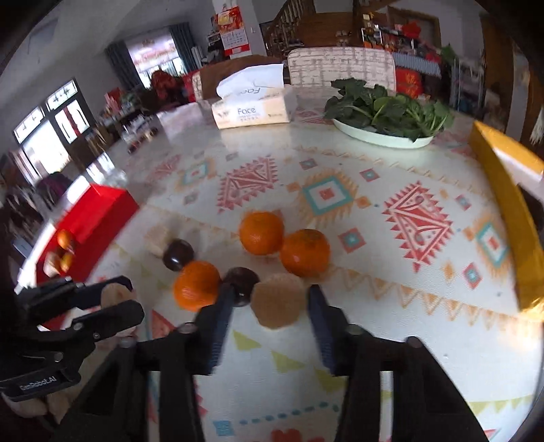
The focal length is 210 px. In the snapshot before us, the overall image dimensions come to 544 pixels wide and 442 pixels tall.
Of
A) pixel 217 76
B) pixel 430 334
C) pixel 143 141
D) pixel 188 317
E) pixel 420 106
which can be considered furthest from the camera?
pixel 217 76

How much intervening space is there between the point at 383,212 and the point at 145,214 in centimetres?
27.5

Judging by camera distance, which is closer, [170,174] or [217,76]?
[170,174]

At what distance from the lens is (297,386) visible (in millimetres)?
98

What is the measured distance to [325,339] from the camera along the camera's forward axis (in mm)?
78

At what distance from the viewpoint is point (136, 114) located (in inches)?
106.97

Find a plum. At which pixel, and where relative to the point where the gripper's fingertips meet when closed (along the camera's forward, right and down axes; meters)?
[241,284], offset (-0.003, -0.018, -0.006)

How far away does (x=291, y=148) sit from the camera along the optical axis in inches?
10.03

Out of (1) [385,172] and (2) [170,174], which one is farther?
(2) [170,174]

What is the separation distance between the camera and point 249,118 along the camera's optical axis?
31.6cm

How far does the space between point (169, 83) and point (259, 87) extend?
3.50 metres

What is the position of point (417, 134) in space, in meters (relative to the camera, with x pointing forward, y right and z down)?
(0.176, 0.172, -0.116)

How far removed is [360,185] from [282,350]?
0.16 m

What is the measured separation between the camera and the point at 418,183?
17.3 centimetres

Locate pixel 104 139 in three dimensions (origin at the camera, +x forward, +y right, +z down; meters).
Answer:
(2.880, -3.282, -1.905)

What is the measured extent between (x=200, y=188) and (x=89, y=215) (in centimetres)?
27.0

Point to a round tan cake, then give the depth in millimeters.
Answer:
(279, 299), 111 millimeters

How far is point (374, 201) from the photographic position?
17.1 centimetres

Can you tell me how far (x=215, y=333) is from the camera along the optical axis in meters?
0.07
